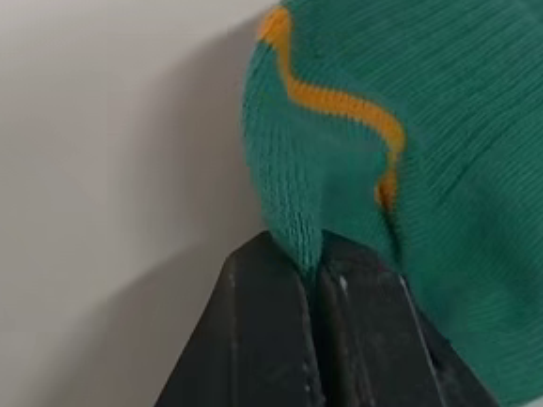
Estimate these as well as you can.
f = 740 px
deeper of point [325, 235] and point [89, 212]:
Point [89, 212].
point [359, 141] camera distance:
4.5 in.
depth to point [538, 334]:
4.6 in.
range point [538, 334] to point [359, 154]:
1.5 in.
point [250, 344] depth (from camera):
2.7 in.
point [359, 154] observed depth:
4.4 in.
